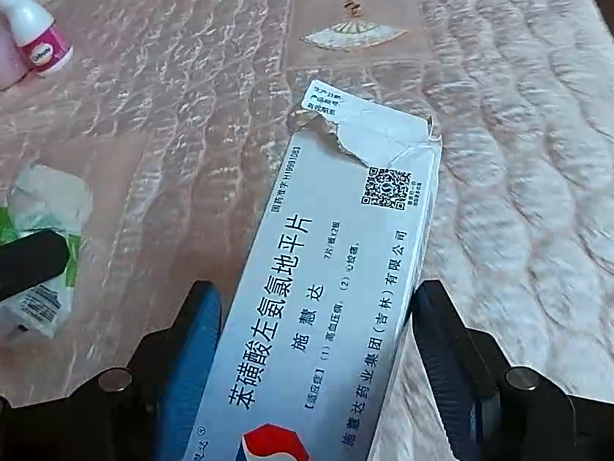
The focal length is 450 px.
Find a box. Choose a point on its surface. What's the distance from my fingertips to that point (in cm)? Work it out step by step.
Where the fingertips would meet: at (312, 303), depth ≈ 12.9 cm
Box: at (335, 304), depth ≈ 10.5 cm
Ahead = object depth − fingertip depth = 10.5 − 12.9 = -2.4 cm
Right of the fingertips ≈ 0.5 cm
Down from the fingertips ≈ -0.7 cm
Distance = √(ahead² + right² + down²) = √((-2.4)² + 0.5² + (-0.7)²) = 2.5 cm
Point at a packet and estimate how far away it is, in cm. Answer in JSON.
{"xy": [42, 216], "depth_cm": 16.4}
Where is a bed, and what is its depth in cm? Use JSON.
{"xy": [488, 99], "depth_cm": 23.4}
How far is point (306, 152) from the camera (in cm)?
13.0
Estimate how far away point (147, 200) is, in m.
0.253
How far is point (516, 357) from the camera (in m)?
0.148
